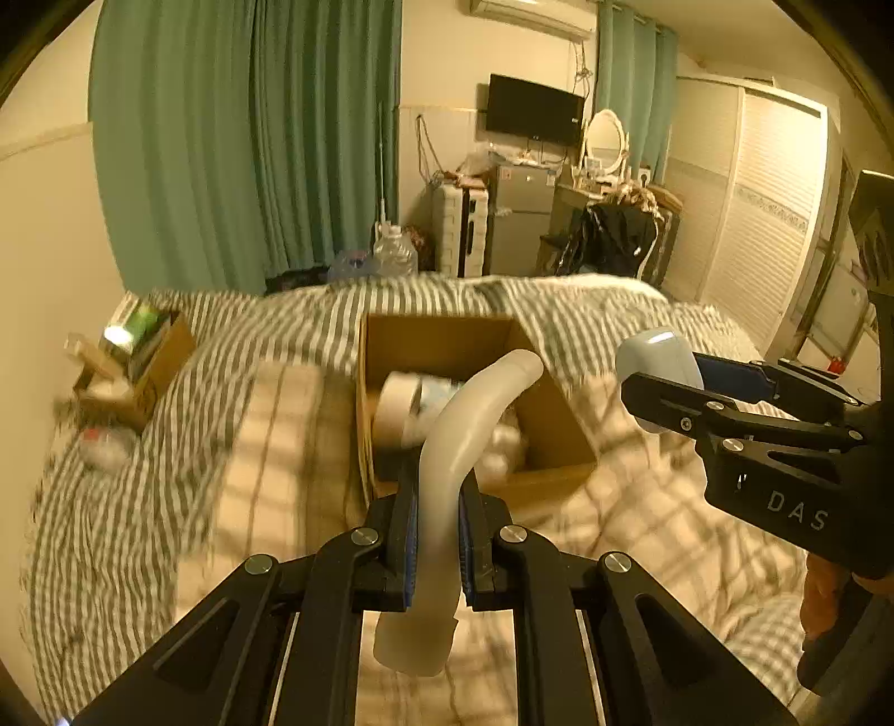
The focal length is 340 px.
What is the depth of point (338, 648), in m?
0.04
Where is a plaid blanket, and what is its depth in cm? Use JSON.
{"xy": [175, 490], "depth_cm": 29.3}
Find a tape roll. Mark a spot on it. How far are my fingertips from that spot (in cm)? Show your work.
Where the fingertips would meet: at (433, 472), depth ≈ 13.1 cm
Tape roll: at (398, 399), depth ≈ 31.9 cm
Forward = object depth - fingertip depth = 31.9 - 13.1 = 18.8 cm
Right of the fingertips ≈ -3.2 cm
Down from the fingertips ≈ -1.9 cm
Distance = sqrt(forward^2 + right^2 + down^2) = sqrt(18.8^2 + (-3.2)^2 + (-1.9)^2) = 19.2 cm
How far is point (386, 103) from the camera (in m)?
1.63
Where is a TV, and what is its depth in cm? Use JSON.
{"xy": [526, 109], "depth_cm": 169.3}
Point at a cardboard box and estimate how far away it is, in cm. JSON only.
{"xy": [454, 349], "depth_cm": 41.6}
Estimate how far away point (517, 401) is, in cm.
40.2
